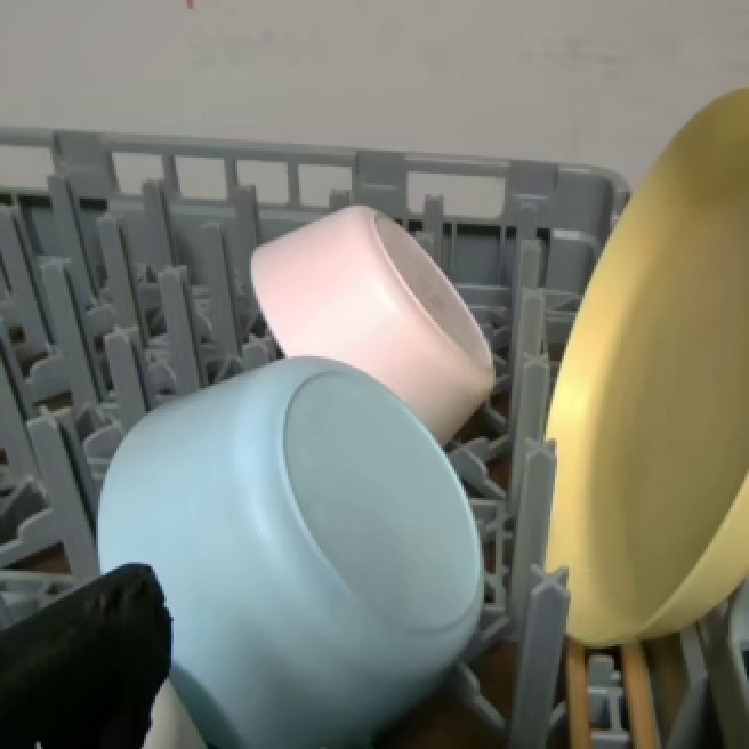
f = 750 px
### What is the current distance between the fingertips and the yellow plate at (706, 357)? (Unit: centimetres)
About 18.8 centimeters

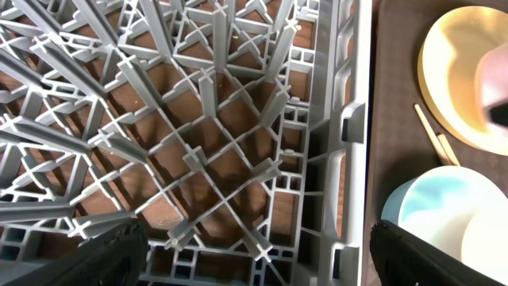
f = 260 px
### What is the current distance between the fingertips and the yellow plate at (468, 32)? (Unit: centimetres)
About 38.3 centimeters

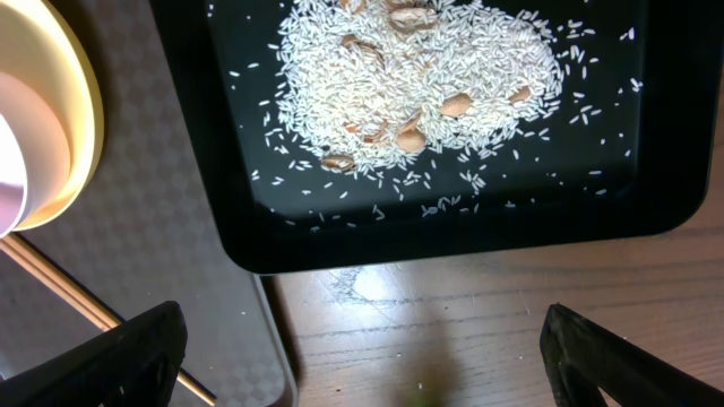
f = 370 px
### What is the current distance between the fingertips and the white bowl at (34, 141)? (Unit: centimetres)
About 24.2 centimeters

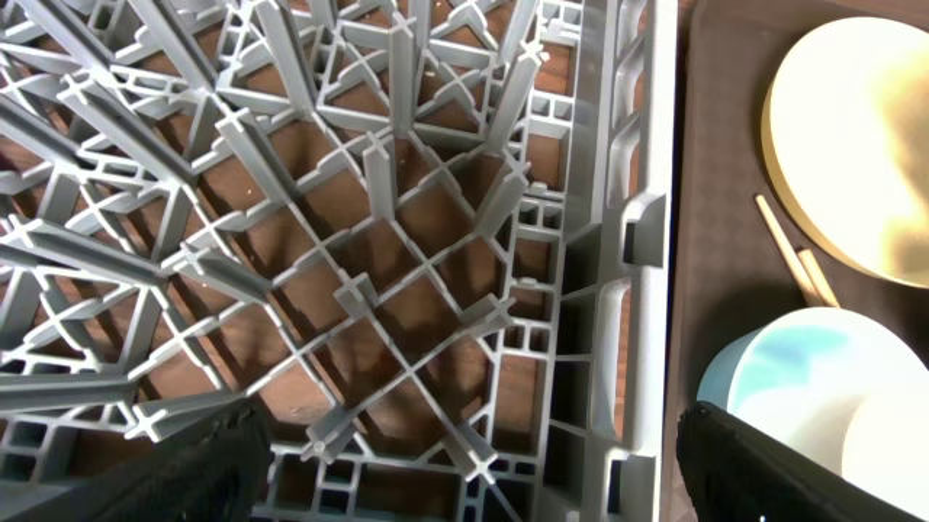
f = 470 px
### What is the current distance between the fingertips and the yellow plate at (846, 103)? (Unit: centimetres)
About 36.6 centimeters

